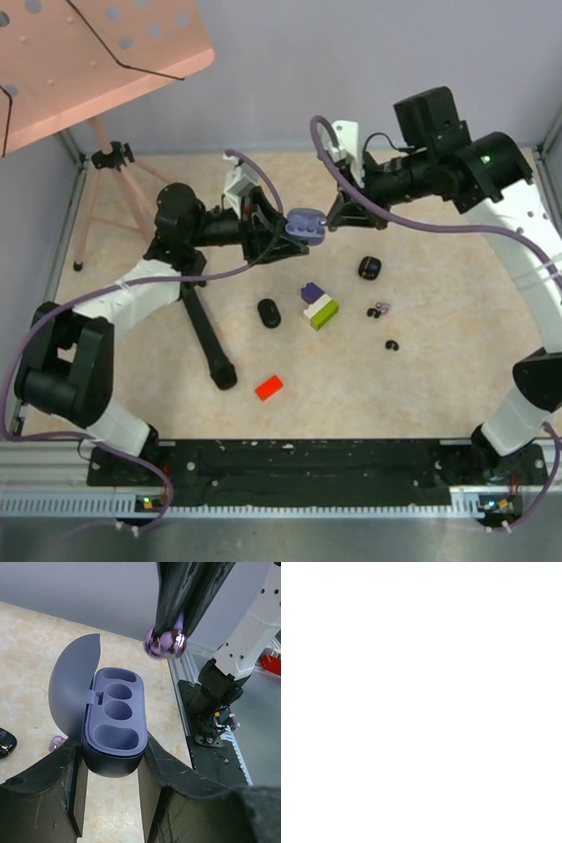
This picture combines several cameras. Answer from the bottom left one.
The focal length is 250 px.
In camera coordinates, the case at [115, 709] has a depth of 12.0 cm.
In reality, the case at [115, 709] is 5.8 cm wide.
